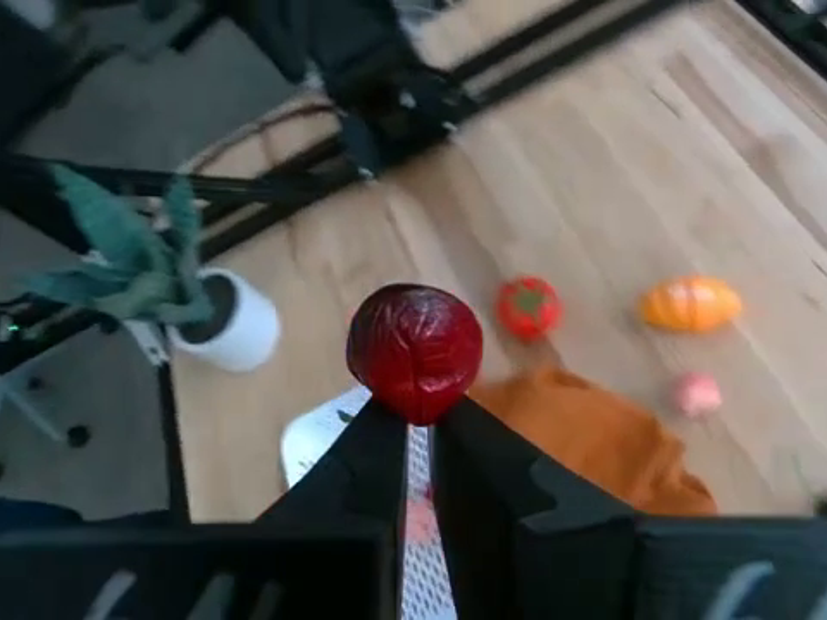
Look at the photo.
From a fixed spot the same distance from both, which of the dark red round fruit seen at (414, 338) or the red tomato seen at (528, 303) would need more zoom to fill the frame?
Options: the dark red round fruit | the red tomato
the dark red round fruit

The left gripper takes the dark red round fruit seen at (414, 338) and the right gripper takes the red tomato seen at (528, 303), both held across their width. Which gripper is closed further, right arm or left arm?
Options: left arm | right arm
left arm

